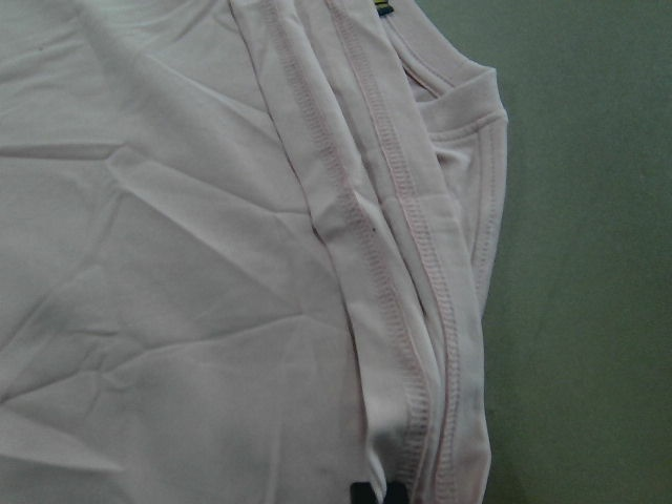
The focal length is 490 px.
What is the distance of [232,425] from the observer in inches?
6.63

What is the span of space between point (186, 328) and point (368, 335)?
2.65 inches

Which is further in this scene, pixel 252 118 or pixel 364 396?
pixel 252 118

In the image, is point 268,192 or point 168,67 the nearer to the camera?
point 268,192

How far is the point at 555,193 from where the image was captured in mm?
191

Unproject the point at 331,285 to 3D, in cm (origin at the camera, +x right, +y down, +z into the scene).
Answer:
(-0.2, 1.3, 18.2)

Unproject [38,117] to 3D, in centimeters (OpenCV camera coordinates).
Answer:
(-13.2, -5.9, 21.4)

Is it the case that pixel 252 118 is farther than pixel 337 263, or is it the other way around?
pixel 252 118

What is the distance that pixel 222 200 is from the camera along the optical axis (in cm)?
19.6

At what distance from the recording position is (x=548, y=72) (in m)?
0.209

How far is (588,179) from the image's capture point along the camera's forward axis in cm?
19.2

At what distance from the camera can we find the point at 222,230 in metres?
0.192

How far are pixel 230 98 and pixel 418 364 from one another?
0.137 meters

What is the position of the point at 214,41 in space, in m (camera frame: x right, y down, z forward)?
(-0.056, -0.095, 0.222)

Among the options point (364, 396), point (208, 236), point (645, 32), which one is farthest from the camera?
point (645, 32)

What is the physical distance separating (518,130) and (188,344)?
156mm

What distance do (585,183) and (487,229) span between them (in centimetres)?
4.4

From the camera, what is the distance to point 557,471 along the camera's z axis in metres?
0.159

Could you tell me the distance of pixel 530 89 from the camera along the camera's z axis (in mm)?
207

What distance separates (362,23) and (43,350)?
0.187 m

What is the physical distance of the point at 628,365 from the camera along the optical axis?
0.169m

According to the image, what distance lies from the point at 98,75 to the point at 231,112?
0.220 ft

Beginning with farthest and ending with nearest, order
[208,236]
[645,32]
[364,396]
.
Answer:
[645,32] > [208,236] > [364,396]
